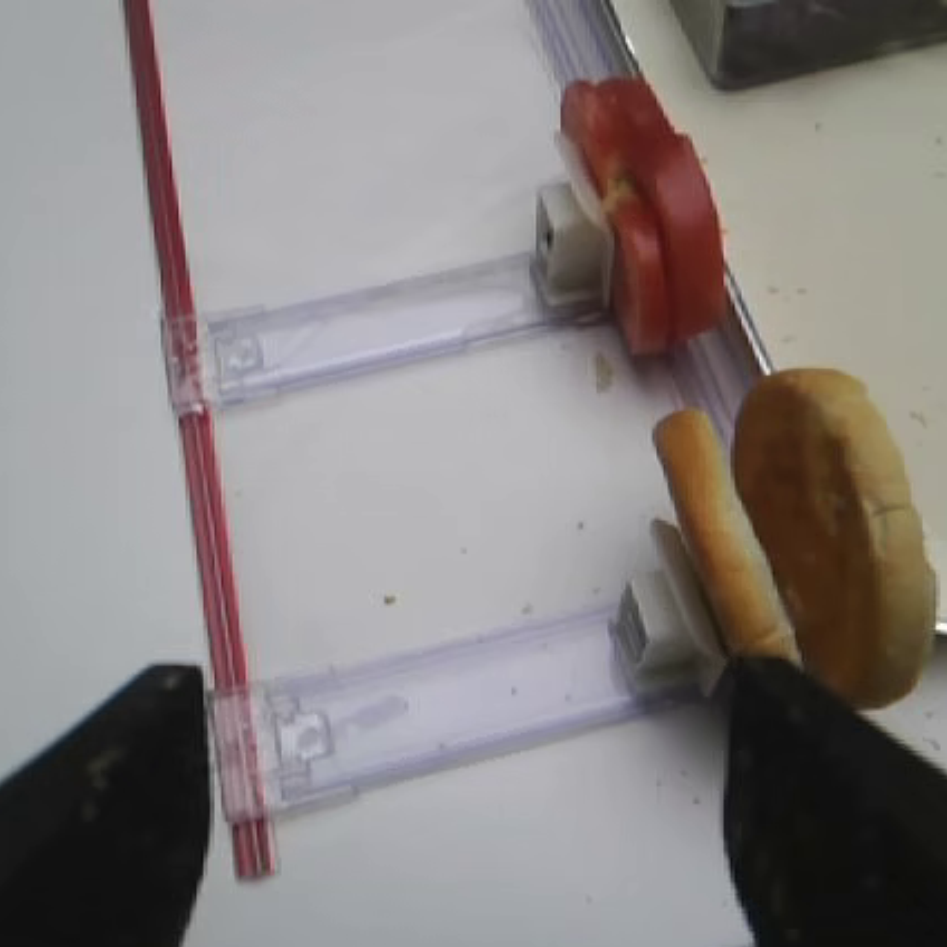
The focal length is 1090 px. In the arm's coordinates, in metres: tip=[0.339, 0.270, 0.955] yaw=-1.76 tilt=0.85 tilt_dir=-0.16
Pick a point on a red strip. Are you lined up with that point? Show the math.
Red strip: at (251, 838)
Spot straight below the gripper: (487, 920)
Gap right in the image ≈ -0.066 m
Gap up in the image ≈ 0.023 m
Image right, in the arm's axes = (cos(yaw), sin(yaw)) = (cos(-1.76), sin(-1.76)) = (-0.188, -0.982)
Image up, in the arm's axes = (-sin(yaw), cos(yaw)) = (0.982, -0.188)
Move = gap right × image right + gap up × image up = -0.066 × (-0.188, -0.982) + 0.023 × (0.982, -0.188) = (0.035, 0.060) m
Goal = tip + move = (0.339, 0.270) + (0.035, 0.060) = (0.374, 0.330) m
Distance to move = √(0.035² + 0.060²) = 0.069 m
Lined up (within 0.02 m)? 0.069 ≥ 0.02, so no
